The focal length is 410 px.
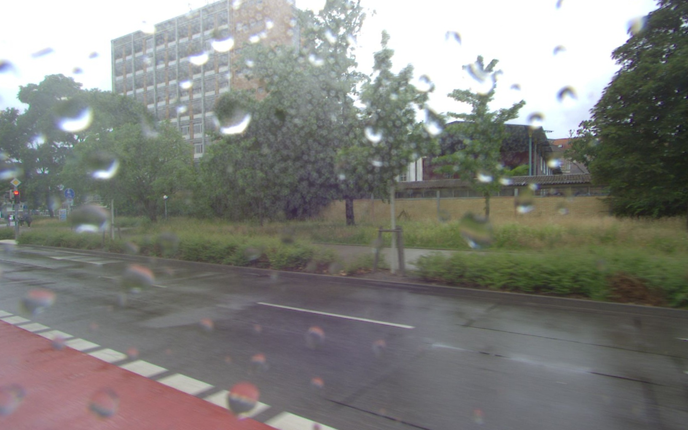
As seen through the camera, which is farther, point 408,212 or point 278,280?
point 408,212

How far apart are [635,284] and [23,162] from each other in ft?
221

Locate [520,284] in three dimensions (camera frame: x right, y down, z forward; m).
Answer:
(3.50, 1.33, 8.39)

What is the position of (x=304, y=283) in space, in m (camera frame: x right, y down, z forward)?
(-0.97, 1.60, 9.93)

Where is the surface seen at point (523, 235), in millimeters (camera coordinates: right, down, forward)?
(6489, 712, 15289)

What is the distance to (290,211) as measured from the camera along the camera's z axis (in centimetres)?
3629

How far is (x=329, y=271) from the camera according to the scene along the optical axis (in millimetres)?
10838

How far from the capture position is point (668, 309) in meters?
6.91

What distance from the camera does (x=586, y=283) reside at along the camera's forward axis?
7673 mm

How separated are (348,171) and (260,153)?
15.2 ft

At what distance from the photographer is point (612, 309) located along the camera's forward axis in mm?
7188

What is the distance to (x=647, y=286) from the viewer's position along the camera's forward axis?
23.8 feet

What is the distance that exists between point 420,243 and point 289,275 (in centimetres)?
717

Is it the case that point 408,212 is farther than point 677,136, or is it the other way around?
point 408,212

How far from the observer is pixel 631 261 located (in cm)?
760

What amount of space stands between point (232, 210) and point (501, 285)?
26.6m

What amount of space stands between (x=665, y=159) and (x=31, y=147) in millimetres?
63815

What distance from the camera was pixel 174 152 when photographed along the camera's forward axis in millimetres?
34366

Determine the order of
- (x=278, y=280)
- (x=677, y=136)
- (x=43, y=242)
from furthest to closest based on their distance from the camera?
(x=43, y=242) > (x=677, y=136) > (x=278, y=280)

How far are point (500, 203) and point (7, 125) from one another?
60.3m

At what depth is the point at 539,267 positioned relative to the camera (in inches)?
326

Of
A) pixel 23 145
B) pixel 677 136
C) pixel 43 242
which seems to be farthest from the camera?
pixel 23 145

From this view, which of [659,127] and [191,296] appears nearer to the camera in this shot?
[191,296]
